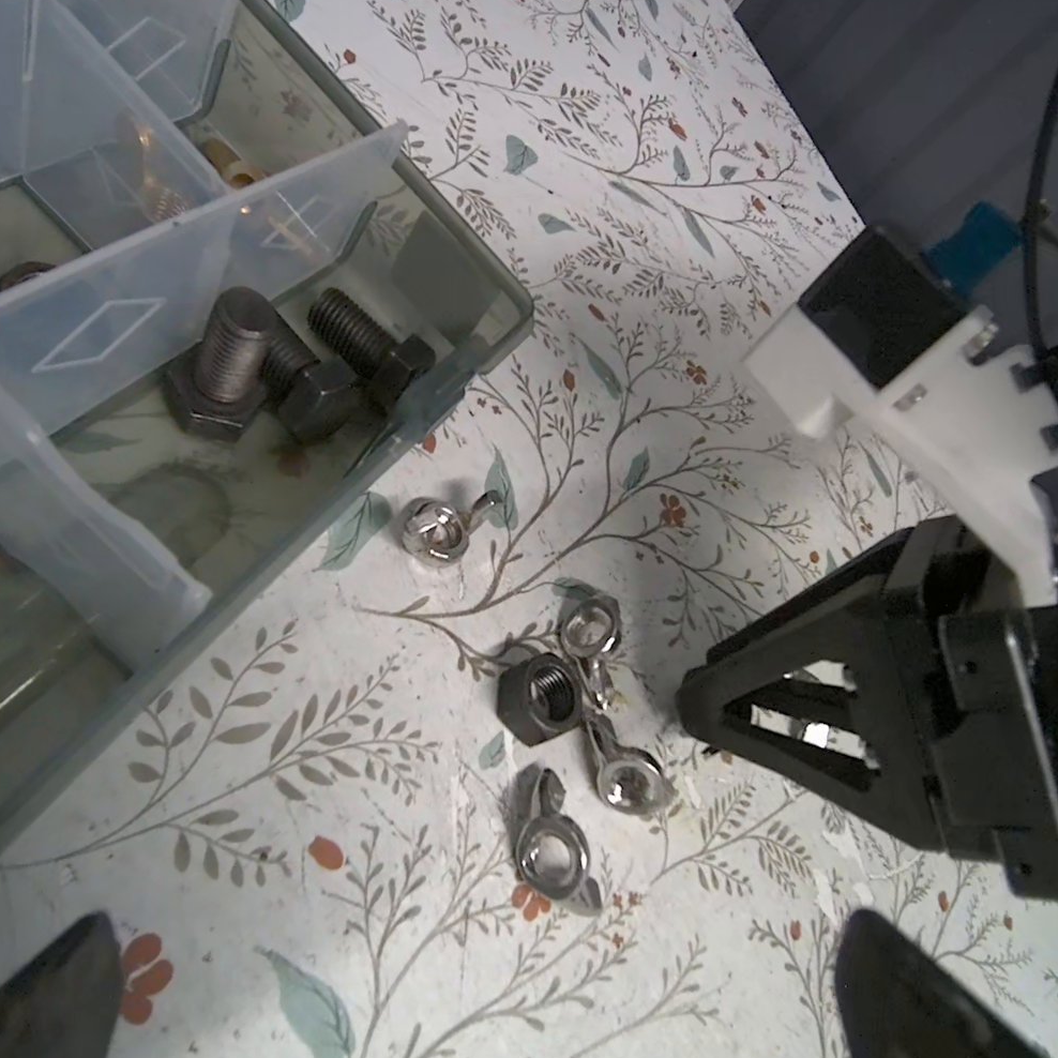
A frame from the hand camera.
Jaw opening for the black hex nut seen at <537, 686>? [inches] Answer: 1.1 inches or so.
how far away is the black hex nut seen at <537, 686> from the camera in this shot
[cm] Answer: I'd estimate 22.9 centimeters.
